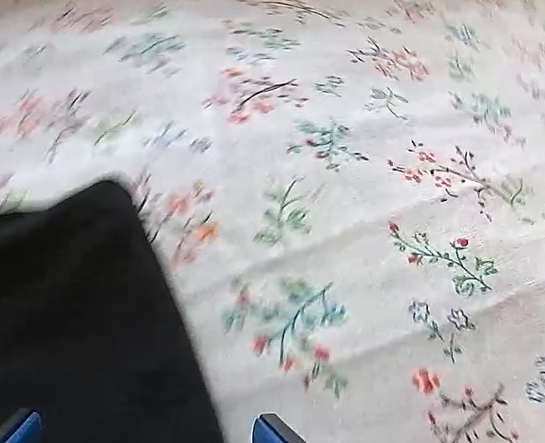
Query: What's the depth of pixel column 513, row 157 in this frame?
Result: That's 11.4 inches.
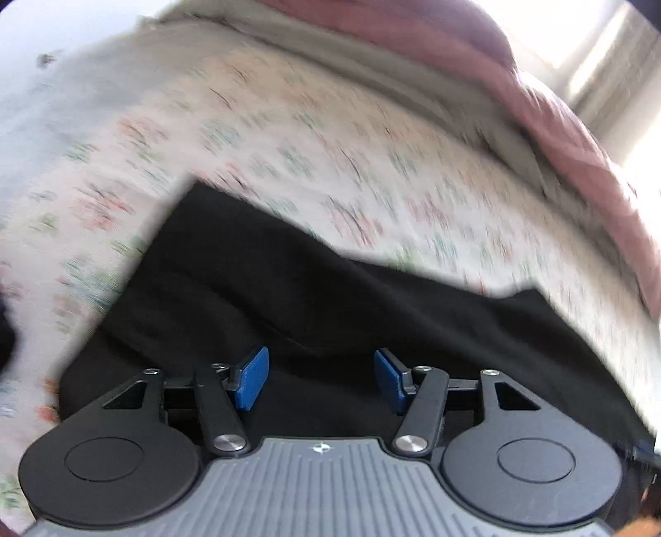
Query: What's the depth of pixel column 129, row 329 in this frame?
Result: That's 5.1 inches.
